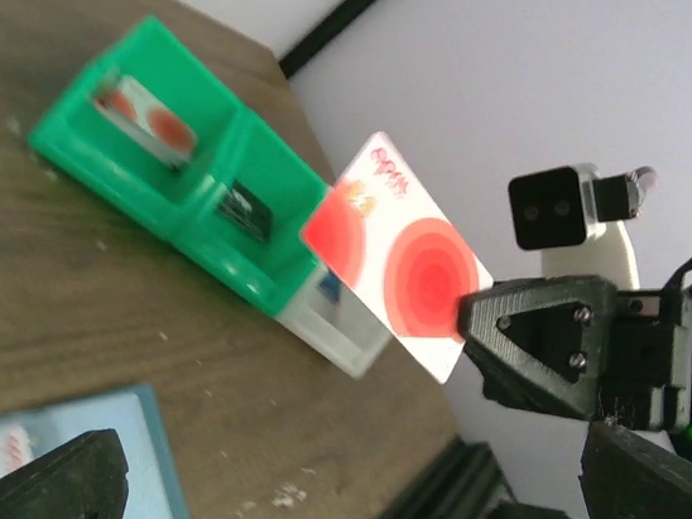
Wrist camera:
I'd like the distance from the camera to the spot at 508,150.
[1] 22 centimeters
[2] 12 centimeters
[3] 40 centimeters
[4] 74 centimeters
[4]
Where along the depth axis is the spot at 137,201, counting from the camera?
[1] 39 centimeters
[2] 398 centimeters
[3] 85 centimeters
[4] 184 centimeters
[1]
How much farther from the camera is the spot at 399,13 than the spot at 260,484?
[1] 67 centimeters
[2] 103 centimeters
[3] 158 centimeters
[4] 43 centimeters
[4]
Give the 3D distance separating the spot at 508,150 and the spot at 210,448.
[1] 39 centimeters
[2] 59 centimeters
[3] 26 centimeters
[2]
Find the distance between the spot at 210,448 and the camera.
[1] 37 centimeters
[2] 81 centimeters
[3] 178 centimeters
[1]
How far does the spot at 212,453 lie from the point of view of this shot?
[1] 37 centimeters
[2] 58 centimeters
[1]
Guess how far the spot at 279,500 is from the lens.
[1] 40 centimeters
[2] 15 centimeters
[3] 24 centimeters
[1]
